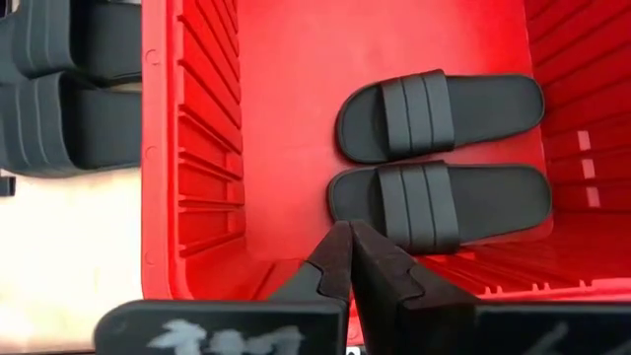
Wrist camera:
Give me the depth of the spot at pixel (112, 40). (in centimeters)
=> 39 cm
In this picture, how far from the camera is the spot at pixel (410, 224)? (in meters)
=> 0.34 m
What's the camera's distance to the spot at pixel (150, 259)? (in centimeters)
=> 19 cm
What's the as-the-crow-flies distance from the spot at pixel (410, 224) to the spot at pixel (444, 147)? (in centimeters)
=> 10 cm
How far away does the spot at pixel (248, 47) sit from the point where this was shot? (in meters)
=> 0.41 m
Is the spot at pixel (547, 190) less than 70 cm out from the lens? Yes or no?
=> yes
